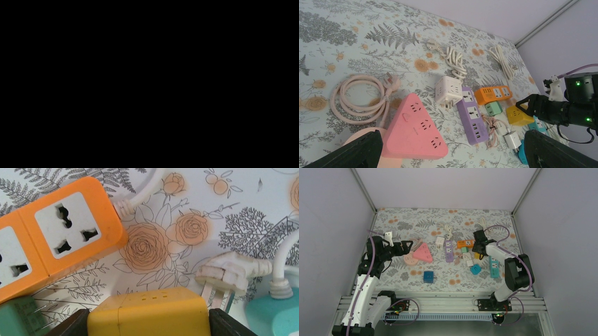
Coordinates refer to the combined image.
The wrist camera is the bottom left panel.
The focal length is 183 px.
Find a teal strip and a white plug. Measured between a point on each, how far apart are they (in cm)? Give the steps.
Teal strip: at (295, 317), depth ≈ 11.0 cm
White plug: at (227, 273), depth ≈ 11.4 cm
Offset in the image plane ≈ 4.8 cm
Depth offset = 11.4 - 11.0 = 0.4 cm
Total distance = sqrt(offset in the image plane^2 + depth offset^2) = sqrt(4.8^2 + 0.4^2) = 4.8 cm
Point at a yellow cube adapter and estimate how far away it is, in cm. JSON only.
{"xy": [137, 313], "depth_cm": 8.6}
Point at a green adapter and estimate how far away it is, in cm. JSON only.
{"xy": [5, 328], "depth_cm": 11.7}
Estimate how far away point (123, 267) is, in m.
0.146
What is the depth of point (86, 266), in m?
0.146
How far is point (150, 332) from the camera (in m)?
0.084
